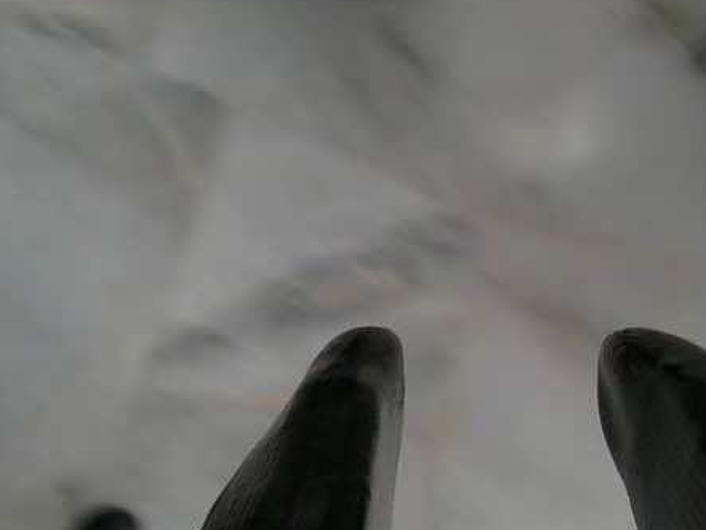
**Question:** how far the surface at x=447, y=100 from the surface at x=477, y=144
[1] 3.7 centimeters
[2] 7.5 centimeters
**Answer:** 2

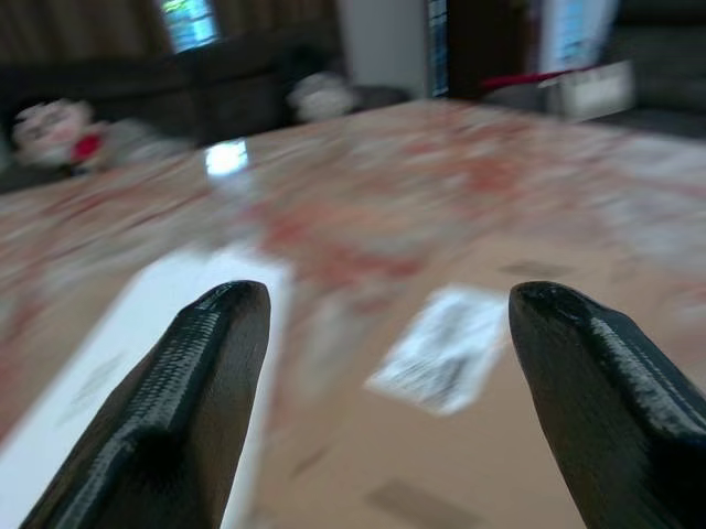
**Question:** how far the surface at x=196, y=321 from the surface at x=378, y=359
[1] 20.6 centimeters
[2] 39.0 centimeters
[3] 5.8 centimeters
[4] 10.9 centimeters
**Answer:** 1

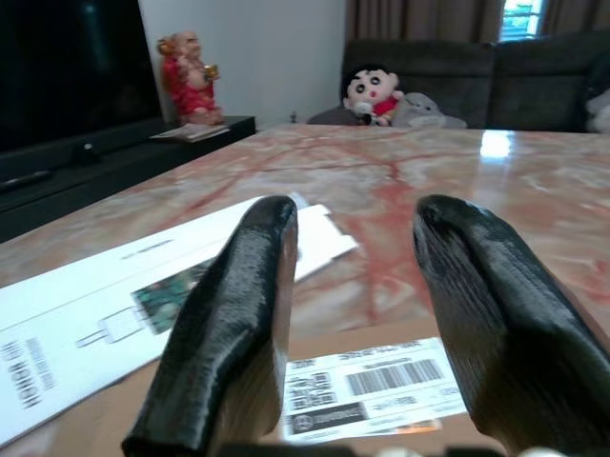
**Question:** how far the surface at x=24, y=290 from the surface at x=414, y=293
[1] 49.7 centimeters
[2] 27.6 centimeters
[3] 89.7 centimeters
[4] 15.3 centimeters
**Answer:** 2

